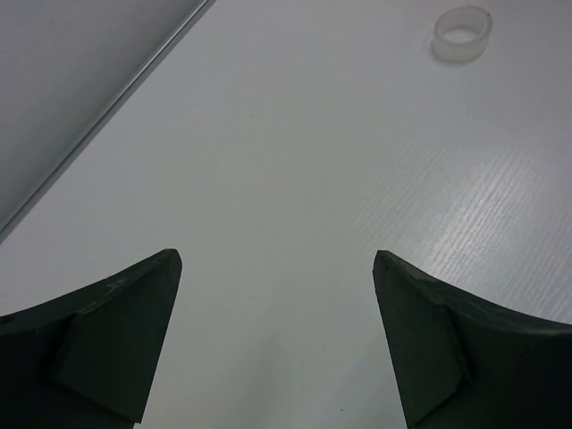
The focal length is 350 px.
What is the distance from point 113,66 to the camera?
0.48 meters

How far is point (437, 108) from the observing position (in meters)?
0.32

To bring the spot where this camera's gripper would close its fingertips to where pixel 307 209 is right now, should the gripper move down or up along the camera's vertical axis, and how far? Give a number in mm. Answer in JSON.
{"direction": "up", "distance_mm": 25}

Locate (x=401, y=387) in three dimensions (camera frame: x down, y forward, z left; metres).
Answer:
(0.056, 0.116, -0.038)

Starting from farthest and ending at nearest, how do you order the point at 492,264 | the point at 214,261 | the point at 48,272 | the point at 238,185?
the point at 48,272 → the point at 238,185 → the point at 214,261 → the point at 492,264

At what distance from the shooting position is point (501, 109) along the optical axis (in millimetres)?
302

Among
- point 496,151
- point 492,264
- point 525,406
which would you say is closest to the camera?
point 525,406

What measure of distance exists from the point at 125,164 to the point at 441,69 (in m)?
0.36

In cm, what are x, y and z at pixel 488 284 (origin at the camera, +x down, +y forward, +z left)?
(4.9, 25.8, -14.9)

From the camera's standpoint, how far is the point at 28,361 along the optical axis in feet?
0.21

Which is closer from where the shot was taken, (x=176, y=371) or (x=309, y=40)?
(x=176, y=371)

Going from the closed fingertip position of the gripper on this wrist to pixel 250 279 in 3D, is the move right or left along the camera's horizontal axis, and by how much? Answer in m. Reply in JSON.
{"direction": "left", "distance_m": 0.028}

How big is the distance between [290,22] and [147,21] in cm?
21.7

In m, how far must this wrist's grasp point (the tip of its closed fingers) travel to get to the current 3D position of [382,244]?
0.17

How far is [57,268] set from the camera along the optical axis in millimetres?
392

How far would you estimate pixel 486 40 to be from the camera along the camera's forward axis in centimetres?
31.9

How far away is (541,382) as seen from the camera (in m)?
0.06

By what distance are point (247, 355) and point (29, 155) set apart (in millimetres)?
407

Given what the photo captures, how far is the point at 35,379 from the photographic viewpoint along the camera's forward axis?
66 mm

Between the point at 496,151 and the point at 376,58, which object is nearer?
the point at 496,151

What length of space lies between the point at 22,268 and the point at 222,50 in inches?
14.08

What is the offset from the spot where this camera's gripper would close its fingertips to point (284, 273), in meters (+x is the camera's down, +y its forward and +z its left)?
(0.032, 0.160, -0.003)

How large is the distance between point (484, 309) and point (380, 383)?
201 millimetres

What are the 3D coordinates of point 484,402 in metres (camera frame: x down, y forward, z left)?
(0.038, 0.071, -0.040)

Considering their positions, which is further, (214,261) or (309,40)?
(309,40)

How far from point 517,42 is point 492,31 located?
0.03m

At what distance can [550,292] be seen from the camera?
0.801 ft
